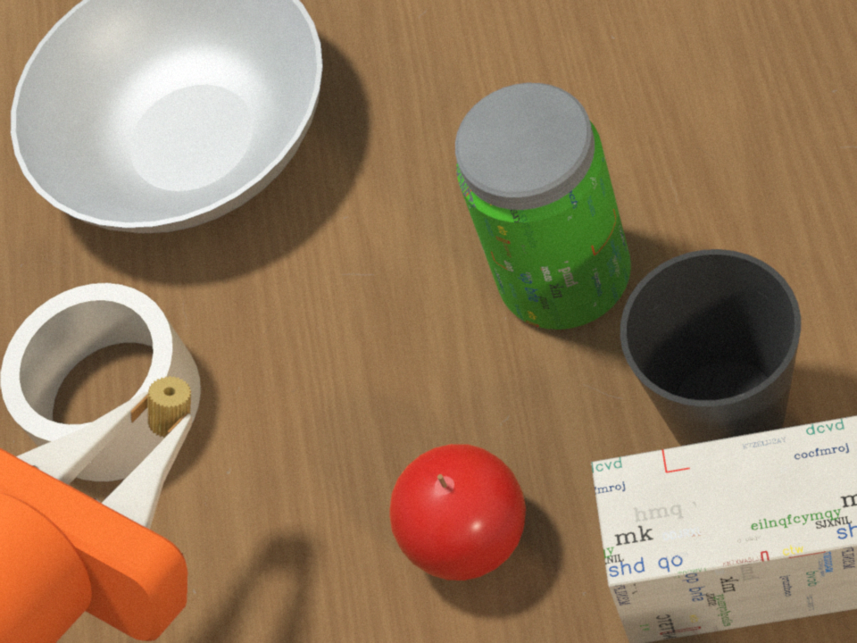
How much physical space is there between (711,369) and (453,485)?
16.0cm

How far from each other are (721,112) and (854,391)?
19.1 cm

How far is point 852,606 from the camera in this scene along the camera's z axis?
955 mm

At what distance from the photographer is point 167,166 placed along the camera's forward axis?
1178mm

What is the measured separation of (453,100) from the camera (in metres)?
1.162

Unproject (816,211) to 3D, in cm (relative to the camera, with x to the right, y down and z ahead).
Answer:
(20.9, -5.9, 107.2)

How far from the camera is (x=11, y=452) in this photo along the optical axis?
1.108 meters

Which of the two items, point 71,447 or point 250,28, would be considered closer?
point 71,447

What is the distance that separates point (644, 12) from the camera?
116.3cm

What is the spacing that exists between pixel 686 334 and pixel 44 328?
1.147ft

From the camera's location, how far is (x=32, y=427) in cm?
105.5

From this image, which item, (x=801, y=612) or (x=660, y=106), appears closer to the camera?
(x=801, y=612)

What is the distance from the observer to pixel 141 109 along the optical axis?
3.949 ft

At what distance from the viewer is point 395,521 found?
981mm

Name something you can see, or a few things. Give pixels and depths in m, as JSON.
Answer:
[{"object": "cup", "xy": [713, 344], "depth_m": 1.023}, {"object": "jar", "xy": [543, 204], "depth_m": 0.966}]

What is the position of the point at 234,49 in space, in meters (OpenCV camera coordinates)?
(-0.117, -0.164, 1.201)

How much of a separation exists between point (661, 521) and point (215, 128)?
41.0 centimetres

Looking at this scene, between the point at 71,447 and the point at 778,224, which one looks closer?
the point at 71,447
